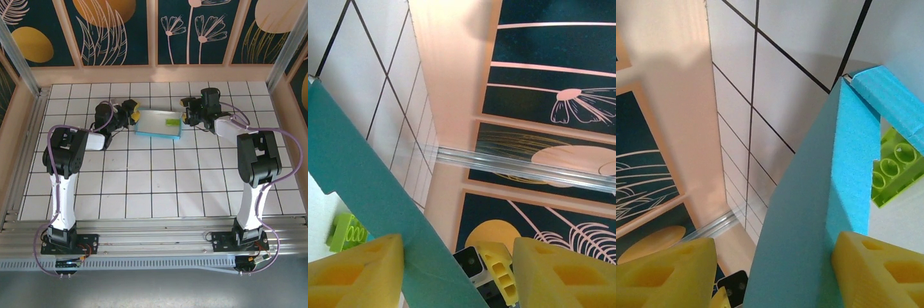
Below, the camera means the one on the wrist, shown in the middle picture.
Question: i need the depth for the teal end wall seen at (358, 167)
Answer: 9.8 cm

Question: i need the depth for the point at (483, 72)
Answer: 40.7 cm

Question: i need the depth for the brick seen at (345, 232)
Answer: 21.3 cm

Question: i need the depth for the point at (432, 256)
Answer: 8.9 cm

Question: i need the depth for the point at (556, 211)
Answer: 77.6 cm

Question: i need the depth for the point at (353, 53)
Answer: 20.1 cm

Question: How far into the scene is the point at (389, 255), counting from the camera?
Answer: 7.5 cm

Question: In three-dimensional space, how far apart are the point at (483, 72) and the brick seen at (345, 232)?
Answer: 30.7 cm

